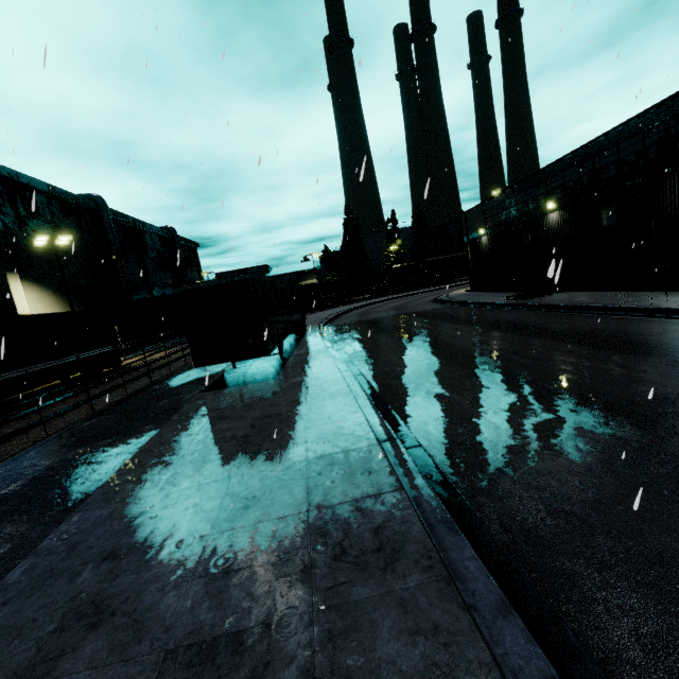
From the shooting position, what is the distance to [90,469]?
786 centimetres

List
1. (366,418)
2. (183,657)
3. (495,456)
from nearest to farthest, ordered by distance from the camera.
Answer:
(183,657) < (495,456) < (366,418)

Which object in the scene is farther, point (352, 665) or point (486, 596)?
point (486, 596)

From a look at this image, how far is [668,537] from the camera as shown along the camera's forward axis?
3.36m

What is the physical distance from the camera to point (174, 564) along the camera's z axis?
3820 mm

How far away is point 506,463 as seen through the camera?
5059 mm

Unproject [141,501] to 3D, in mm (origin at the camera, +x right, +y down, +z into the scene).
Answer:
(-3103, 2537, 5324)

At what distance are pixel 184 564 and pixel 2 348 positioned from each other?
3.17 metres

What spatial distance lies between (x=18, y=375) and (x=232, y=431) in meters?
13.9

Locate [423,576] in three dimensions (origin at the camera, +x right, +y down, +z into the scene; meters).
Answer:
(0.77, 2.17, 3.11)

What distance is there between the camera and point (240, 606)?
314cm

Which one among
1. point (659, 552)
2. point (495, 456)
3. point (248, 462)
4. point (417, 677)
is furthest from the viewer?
point (248, 462)

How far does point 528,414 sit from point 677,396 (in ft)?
8.38

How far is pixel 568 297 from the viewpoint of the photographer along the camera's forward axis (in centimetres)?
1884

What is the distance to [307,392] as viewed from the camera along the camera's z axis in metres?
9.67

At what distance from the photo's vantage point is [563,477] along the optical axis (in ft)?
14.8

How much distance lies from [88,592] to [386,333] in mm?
16938

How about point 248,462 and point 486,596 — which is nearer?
point 486,596

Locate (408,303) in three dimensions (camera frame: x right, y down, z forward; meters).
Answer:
(7.61, -3.89, 37.16)

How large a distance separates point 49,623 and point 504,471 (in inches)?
217

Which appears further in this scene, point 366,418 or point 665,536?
point 366,418

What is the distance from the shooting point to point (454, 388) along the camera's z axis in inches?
337

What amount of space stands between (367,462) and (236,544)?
216cm
